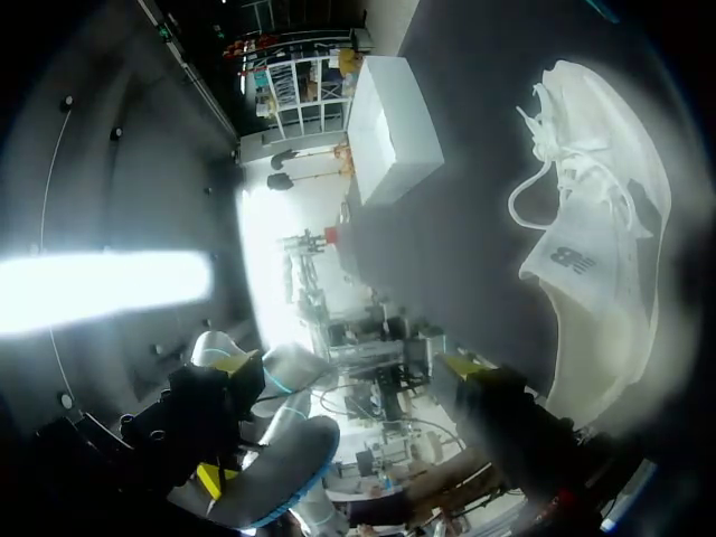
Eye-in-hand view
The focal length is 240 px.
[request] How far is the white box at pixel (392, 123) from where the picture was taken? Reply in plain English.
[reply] Somewhere near 1.2 ft.
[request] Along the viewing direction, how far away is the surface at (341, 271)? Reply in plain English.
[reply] That's 14.5 ft.
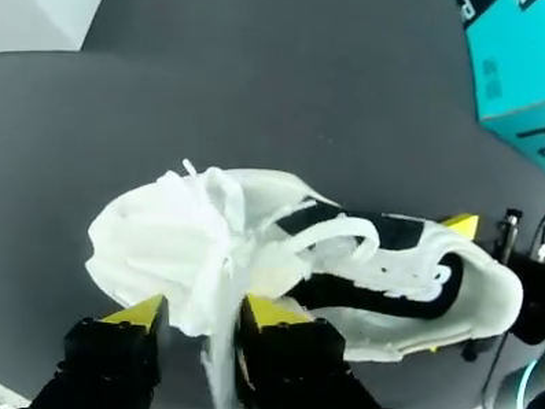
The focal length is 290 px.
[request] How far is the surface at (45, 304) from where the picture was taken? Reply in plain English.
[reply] Somewhere near 0.6 ft.
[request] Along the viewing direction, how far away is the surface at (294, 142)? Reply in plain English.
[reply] That's 0.7 ft.
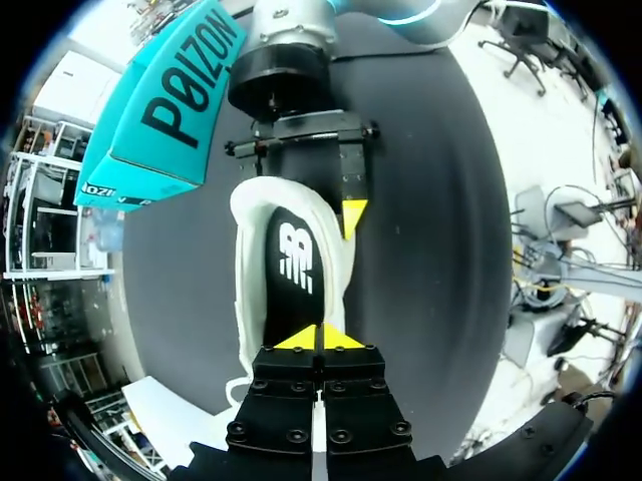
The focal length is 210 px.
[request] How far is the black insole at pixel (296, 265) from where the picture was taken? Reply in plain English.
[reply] Somewhere near 0.6 ft.
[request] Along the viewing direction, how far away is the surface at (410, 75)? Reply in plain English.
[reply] That's 0.7 ft.
